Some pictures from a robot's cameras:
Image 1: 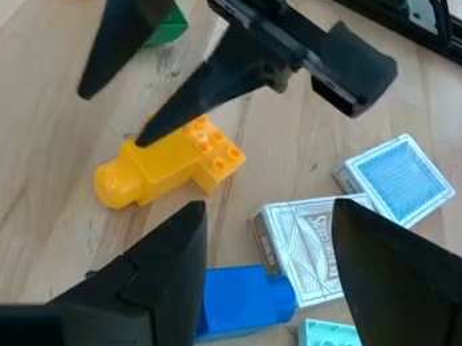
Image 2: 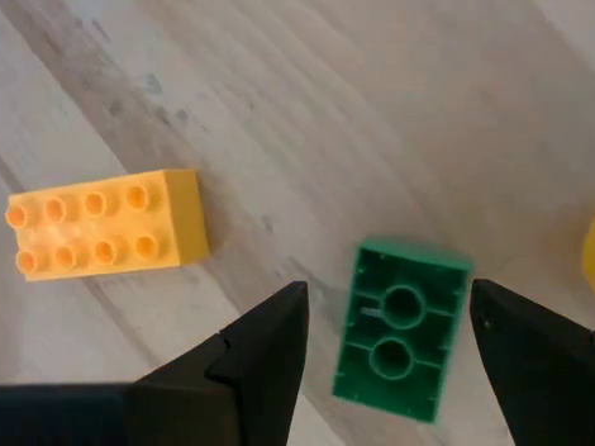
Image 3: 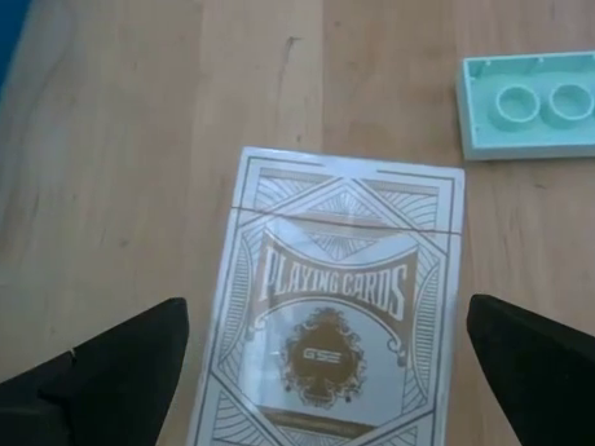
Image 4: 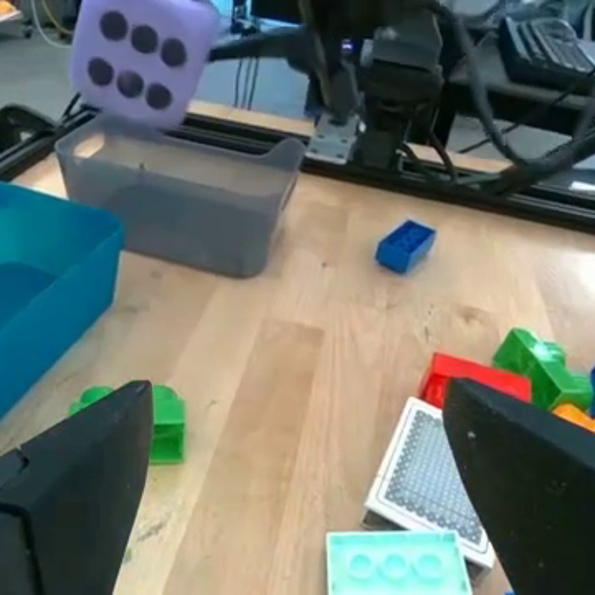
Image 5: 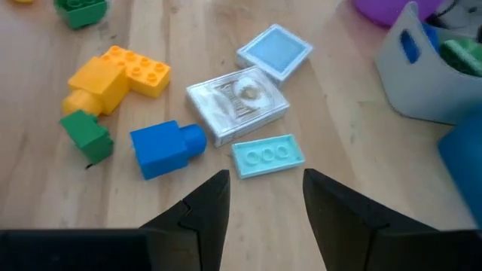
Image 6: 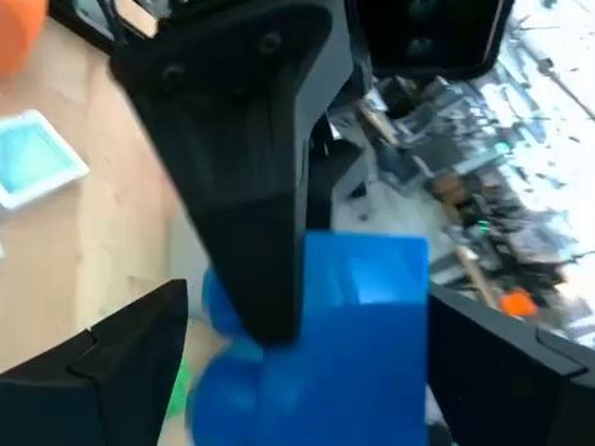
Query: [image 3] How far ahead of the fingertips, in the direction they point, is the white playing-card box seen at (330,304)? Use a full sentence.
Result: The fingertips would draw level with the white playing-card box seen at (330,304) after a forward move of 0.8 in.
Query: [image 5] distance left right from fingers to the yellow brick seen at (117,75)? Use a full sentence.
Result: The arm's lateral step to align the jaws with the yellow brick seen at (117,75) is 4.9 in left.
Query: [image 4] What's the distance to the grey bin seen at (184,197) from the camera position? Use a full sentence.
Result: The photo places the grey bin seen at (184,197) at a depth of 16.5 in.
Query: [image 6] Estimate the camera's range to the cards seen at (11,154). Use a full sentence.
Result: From the look of it, the cards seen at (11,154) are 11.8 in from the camera.
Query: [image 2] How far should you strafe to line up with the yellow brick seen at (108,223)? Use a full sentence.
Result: The TCP must translate sideways to align with the yellow brick seen at (108,223), by 3.4 in left.
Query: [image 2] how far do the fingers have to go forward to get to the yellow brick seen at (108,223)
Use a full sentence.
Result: The remaining forward travel before the fingers are even with the yellow brick seen at (108,223) is 1.0 in.
